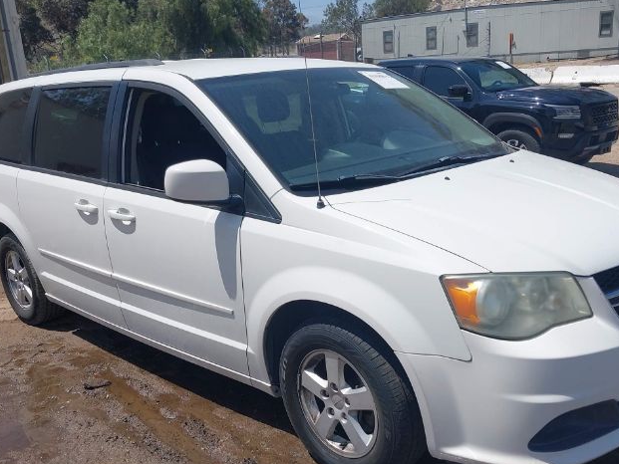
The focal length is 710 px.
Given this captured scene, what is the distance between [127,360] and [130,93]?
189 centimetres

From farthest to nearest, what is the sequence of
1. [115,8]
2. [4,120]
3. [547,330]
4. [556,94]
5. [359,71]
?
[115,8] → [556,94] → [4,120] → [359,71] → [547,330]

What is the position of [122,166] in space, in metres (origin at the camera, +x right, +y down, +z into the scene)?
(-1.10, -0.38, 4.19)

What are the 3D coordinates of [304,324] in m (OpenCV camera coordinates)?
(-0.02, 0.43, 3.25)

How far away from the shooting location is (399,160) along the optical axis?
3764 mm

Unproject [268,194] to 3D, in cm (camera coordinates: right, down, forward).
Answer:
(-19, -18, 335)

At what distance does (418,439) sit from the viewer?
2967 millimetres

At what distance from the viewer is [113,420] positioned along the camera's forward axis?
4113 mm

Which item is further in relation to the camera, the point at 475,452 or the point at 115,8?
the point at 115,8

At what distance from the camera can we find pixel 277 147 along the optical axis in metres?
3.59

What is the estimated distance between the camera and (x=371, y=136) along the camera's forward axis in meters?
3.96

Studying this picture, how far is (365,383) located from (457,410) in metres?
0.44

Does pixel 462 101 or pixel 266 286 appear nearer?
pixel 266 286

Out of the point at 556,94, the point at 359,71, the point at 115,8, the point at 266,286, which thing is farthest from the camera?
the point at 115,8

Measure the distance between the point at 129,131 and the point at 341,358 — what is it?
1998 millimetres

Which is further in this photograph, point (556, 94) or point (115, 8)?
point (115, 8)

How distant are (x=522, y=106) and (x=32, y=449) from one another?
801 centimetres

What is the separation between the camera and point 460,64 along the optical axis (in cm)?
1058

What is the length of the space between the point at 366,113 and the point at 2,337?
11.4 feet

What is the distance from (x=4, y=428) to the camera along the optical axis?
4.15 meters

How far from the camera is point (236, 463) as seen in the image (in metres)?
3.55

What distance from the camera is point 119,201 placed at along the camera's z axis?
4112 millimetres

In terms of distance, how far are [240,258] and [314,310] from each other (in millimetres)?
466
